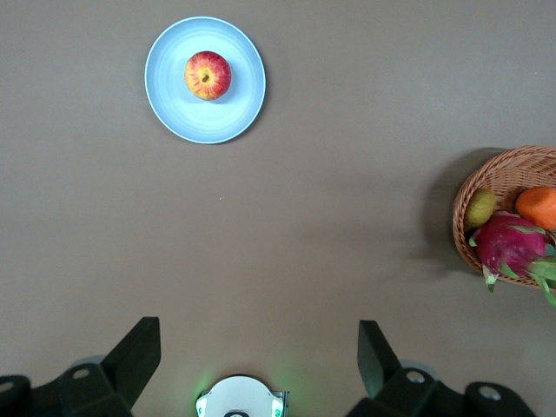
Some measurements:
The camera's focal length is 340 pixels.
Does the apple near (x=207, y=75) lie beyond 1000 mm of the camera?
No

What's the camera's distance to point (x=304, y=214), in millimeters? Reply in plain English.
It's about 635 mm away.

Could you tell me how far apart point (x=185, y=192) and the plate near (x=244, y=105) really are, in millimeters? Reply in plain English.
They're about 189 mm apart.

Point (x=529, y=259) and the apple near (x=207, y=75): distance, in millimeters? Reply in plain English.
About 572 mm, straight-line.

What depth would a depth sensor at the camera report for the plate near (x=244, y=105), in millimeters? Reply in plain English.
Its depth is about 575 mm.

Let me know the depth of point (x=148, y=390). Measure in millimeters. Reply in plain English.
I'd say 715 mm.

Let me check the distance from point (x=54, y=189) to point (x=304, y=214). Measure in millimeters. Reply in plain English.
That's roughly 460 mm.

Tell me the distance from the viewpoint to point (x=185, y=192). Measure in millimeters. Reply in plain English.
Maybe 617 mm.

